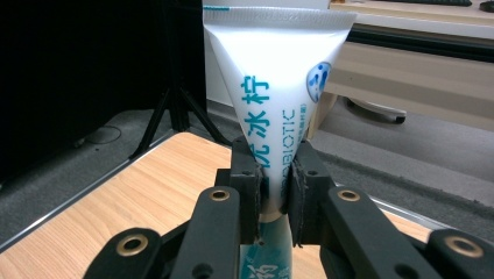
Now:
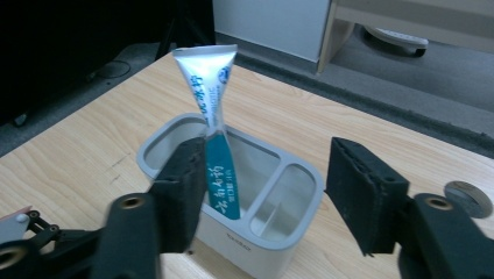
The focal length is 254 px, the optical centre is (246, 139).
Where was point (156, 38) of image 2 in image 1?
[150, 104]
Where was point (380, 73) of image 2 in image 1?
[367, 139]
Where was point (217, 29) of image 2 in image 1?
[208, 96]
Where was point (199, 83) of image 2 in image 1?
moved
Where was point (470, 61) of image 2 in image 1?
[446, 127]
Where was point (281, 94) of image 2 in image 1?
hidden
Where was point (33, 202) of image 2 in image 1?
out of view
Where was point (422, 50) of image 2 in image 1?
[402, 118]
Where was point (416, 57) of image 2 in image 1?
[397, 124]
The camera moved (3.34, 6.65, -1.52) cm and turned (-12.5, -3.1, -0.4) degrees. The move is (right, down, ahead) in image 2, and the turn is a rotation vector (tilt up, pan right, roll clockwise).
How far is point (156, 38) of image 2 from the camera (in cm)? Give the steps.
Match in image 1: (150, 104)
Lens distortion: small
With the camera's turn undone = (150, 104) rotated by (12.5, 3.1, 0.4) degrees = (161, 45)
Shift in y = 45 - 38 = 7 px, too small to triangulate
Estimated depth ≈ 165.7 cm
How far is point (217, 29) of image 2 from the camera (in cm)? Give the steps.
Match in image 1: (208, 96)
Lens distortion: small
With the camera's turn undone = (208, 96) rotated by (12.5, 3.1, 0.4) degrees = (221, 36)
Shift in y = 36 - 29 = 7 px, too small to triangulate
Estimated depth ≈ 172.4 cm
